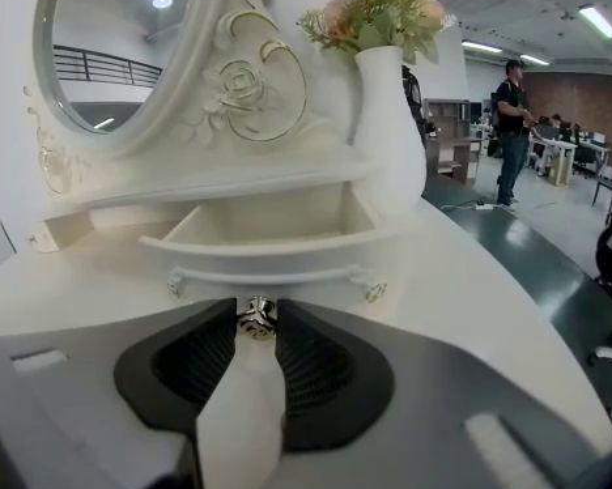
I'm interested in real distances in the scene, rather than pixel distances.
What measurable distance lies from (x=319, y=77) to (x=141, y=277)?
33.7 centimetres

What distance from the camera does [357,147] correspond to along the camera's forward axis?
0.777ft

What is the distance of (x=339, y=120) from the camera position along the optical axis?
247mm

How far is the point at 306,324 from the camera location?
0.296 ft

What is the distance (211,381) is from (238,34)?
1.123 feet

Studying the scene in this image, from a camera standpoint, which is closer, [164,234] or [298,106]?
[298,106]

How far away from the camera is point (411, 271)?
0.540ft

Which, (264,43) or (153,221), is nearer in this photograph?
(264,43)

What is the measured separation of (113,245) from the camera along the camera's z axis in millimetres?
237

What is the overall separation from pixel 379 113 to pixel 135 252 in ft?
1.233

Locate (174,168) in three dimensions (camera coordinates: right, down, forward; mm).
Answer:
(-206, -118, 252)

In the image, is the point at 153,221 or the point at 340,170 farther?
the point at 153,221

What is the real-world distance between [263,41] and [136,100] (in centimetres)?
24.5

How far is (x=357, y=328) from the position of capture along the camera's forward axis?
0.285 feet

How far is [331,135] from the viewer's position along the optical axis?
252 millimetres

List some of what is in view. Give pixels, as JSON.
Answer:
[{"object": "drawer", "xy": [275, 222]}]

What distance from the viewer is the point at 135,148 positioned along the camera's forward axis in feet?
0.715

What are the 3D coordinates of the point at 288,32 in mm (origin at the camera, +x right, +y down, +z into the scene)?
(-6, -264, 164)
